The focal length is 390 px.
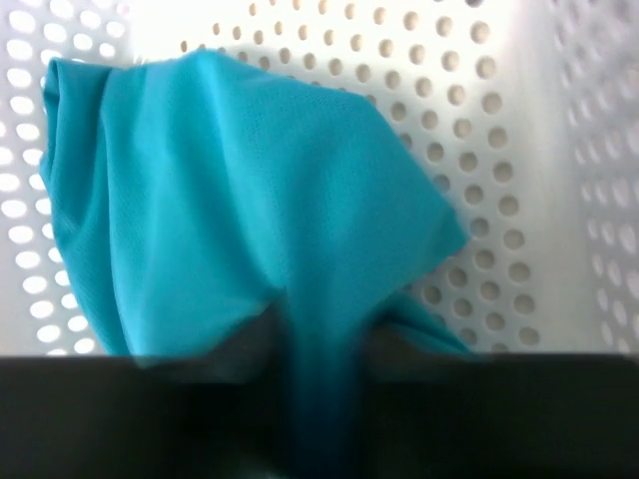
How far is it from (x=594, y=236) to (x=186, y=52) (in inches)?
7.38

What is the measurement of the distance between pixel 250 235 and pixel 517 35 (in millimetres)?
106

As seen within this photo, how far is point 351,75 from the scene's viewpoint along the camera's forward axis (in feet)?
0.492

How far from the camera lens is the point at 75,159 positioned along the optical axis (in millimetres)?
172

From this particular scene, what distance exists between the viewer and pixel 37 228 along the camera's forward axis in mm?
186

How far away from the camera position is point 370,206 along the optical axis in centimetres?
12.2

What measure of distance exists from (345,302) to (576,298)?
8.1 cm

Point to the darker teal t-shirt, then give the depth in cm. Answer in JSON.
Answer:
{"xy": [230, 200], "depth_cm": 14.2}

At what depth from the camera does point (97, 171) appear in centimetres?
17.4

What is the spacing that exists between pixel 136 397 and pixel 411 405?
0.073 feet

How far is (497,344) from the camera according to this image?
14.5 centimetres

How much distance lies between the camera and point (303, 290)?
0.115m

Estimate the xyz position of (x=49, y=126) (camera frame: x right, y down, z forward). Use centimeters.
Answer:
(-12.0, -5.0, 17.4)

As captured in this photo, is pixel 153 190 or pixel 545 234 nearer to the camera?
pixel 545 234

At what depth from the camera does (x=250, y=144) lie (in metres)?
0.129

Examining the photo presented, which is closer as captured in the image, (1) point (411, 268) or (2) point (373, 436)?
(2) point (373, 436)

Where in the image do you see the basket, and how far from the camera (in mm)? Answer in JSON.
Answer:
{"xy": [519, 150], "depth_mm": 126}

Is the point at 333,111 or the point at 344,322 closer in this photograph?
the point at 344,322

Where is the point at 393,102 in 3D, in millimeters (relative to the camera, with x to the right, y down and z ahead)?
(28, -50, 144)
